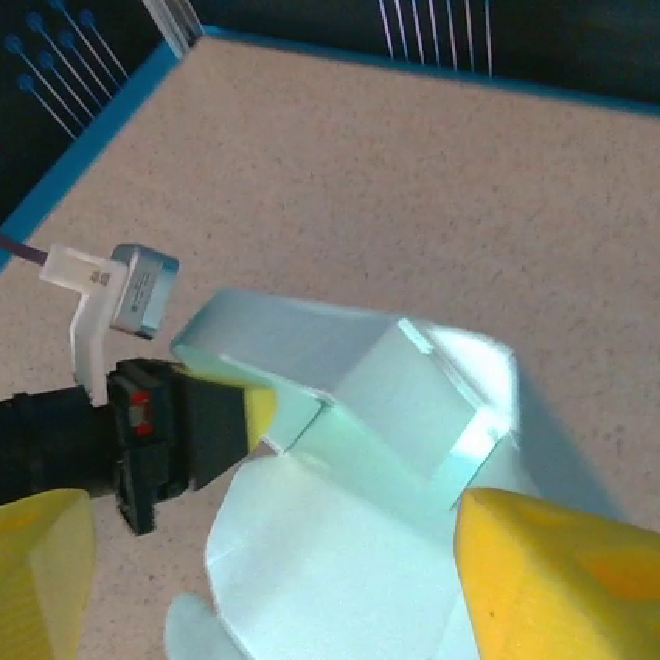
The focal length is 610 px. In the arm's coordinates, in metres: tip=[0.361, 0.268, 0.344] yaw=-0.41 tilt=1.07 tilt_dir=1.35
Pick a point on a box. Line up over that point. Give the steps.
Box: at (387, 412)
Where the gripper would land: (463, 644)
Gap right in the image ≈ 0.005 m (measured parallel to the ground, though from here the point appears left of the landing spot)
Gap up in the image ≈ 0.054 m
Image right, in the arm's axes = (cos(yaw), sin(yaw)) = (cos(-0.41), sin(-0.41)) = (0.917, -0.399)
Image up, in the arm's axes = (-sin(yaw), cos(yaw)) = (0.399, 0.917)
Move = gap right × image right + gap up × image up = 0.005 × (0.917, -0.399) + 0.054 × (0.399, 0.917) = (0.026, 0.048) m
Target = tip + move = (0.361, 0.268) + (0.026, 0.048) = (0.387, 0.316) m
Distance to move = √(0.026² + 0.048²) = 0.055 m
Lined up before moving (within 0.02 m)? 0.055 ≥ 0.02, so no
